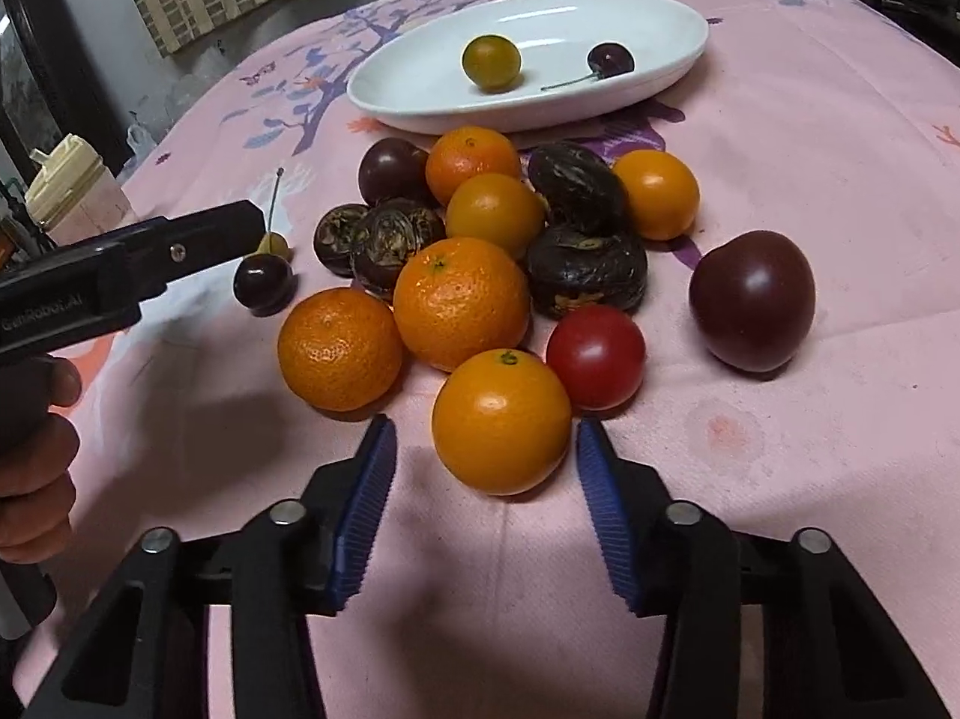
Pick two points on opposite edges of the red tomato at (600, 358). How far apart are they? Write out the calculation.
True size ≈ 3.0 cm
Edge pixels: (571, 311), (627, 401)
Size in the image = √((627 - 571)² + (401 - 311)²) = 106 px
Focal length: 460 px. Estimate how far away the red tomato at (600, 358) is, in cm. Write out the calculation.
Depth = focal length · true size / size in the image = 460 · 3.0 / 106 = 13.0 cm
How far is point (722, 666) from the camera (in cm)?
4.1
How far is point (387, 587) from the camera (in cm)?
11.2
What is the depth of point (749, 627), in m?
0.081
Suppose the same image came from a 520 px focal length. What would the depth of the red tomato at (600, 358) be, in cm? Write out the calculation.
Depth = focal length · true size / size in the image = 520 · 3.0 / 106 = 14.7 cm
